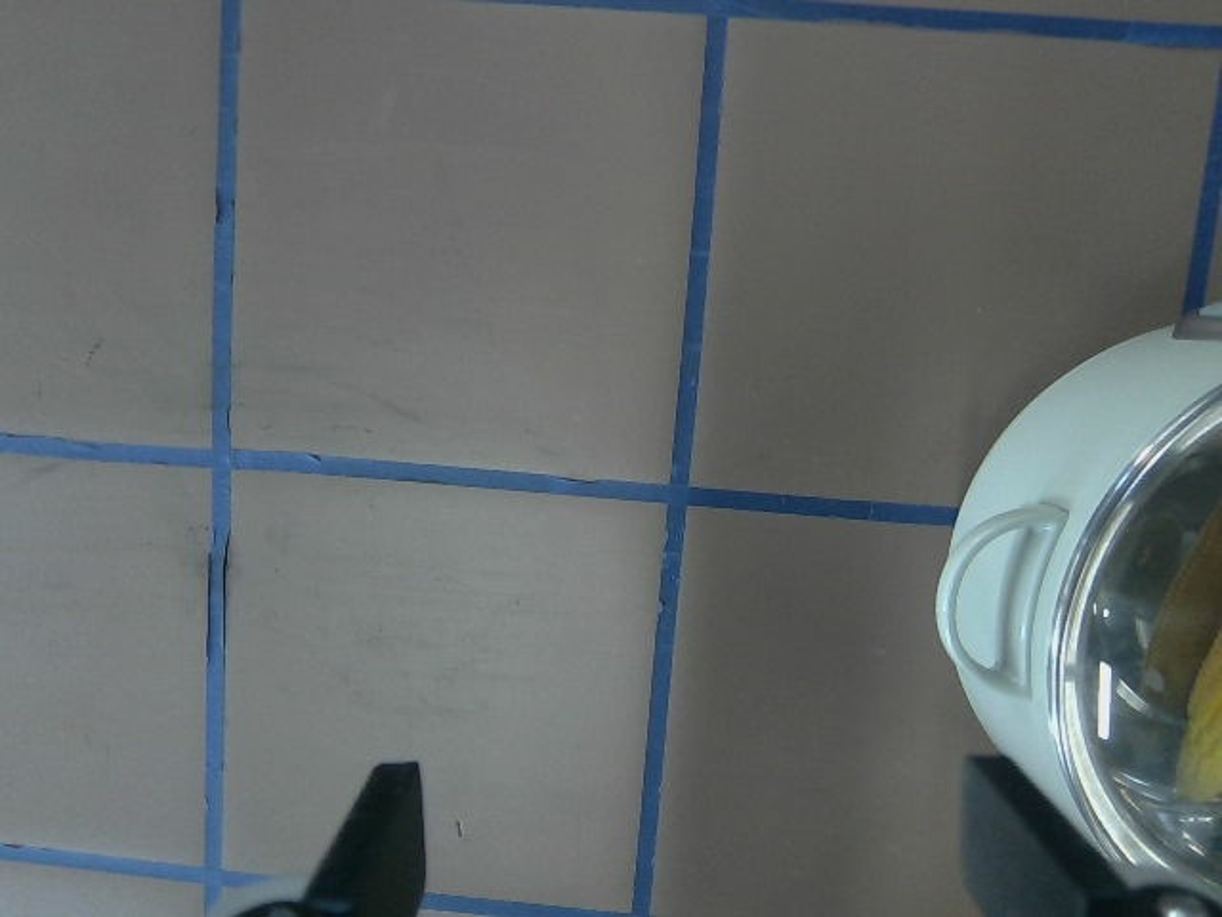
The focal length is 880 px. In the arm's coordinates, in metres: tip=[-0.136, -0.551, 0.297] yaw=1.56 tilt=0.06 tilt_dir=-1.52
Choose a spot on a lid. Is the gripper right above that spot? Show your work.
Lid: at (1135, 692)
Spot straight below the gripper: (676, 510)
Error right in the picture ≈ 0.208 m
Error up in the picture ≈ -0.075 m
Picture right, in the arm's axes = (cos(yaw), sin(yaw)) = (cos(1.56), sin(1.56)) = (0.011, 1.000)
Picture up, in the arm's axes = (-sin(yaw), cos(yaw)) = (-1.000, 0.011)
Move = error right · picture right + error up · picture up = 0.208 · (0.011, 1.000) + (-0.075) · (-1.000, 0.011) = (0.077, 0.207) m
Goal = tip + move = (-0.136, -0.551) + (0.077, 0.207) = (-0.059, -0.344) m
Distance to move = √(0.077² + 0.207²) = 0.221 m
Lined up (within 0.02 m)? 0.221 ≥ 0.02, so no
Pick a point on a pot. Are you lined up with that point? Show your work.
Pot: at (1079, 591)
Spot straight below the gripper: (676, 510)
Error right in the picture ≈ 0.140 m
Error up in the picture ≈ -0.005 m
Picture right, in the arm's axes = (cos(yaw), sin(yaw)) = (cos(1.56), sin(1.56)) = (0.011, 1.000)
Picture up, in the arm's axes = (-sin(yaw), cos(yaw)) = (-1.000, 0.011)
Move = error right · picture right + error up · picture up = 0.140 · (0.011, 1.000) + (-0.005) · (-1.000, 0.011) = (0.007, 0.140) m
Goal = tip + move = (-0.136, -0.551) + (0.007, 0.140) = (-0.129, -0.411) m
Distance to move = √(0.007² + 0.140²) = 0.140 m
Lined up (within 0.02 m)? 0.140 ≥ 0.02, so no
